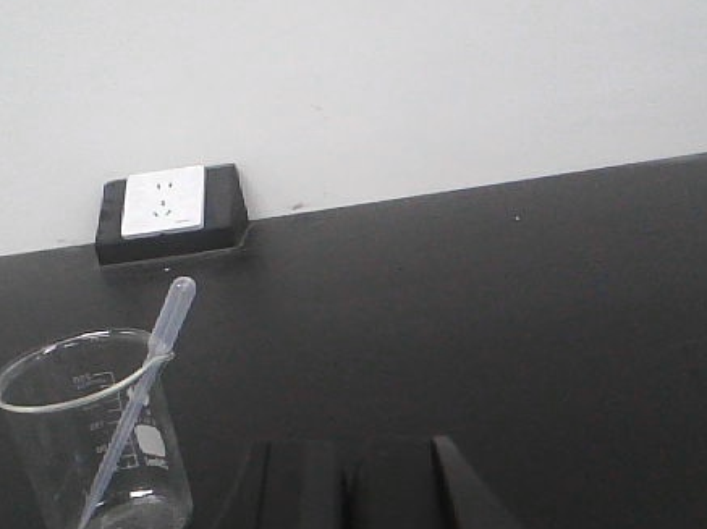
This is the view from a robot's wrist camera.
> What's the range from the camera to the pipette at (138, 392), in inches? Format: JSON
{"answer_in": 14}
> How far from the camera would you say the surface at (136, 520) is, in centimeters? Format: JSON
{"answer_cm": 36}
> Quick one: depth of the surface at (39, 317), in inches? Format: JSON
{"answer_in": 28}
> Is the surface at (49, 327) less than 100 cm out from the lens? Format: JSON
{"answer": true}
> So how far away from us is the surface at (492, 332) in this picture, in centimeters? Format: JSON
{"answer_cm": 53}
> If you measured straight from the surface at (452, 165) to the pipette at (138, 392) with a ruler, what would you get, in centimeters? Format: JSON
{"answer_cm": 57}
